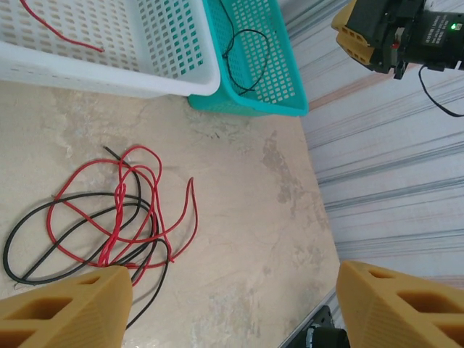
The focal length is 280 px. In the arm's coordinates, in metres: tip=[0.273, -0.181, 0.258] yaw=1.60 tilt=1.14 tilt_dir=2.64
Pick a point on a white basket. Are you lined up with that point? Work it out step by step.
White basket: at (156, 43)
Going straight down, the gripper lands at: (21, 292)
Error right in the picture ≈ 0.062 m
Error up in the picture ≈ 0.325 m
Picture right, in the arm's axes = (cos(yaw), sin(yaw)) = (cos(1.60), sin(1.60)) = (-0.029, 1.000)
Picture up, in the arm's axes = (-sin(yaw), cos(yaw)) = (-1.000, -0.029)
Move = error right · picture right + error up · picture up = 0.062 · (-0.029, 1.000) + 0.325 · (-1.000, -0.029) = (-0.327, 0.053) m
Goal = tip + move = (0.273, -0.181) + (-0.327, 0.053) = (-0.054, -0.128) m
Length of the move = √((-0.327)² + 0.053²) = 0.331 m
Lined up (within 0.02 m)? 0.331 ≥ 0.02, so no
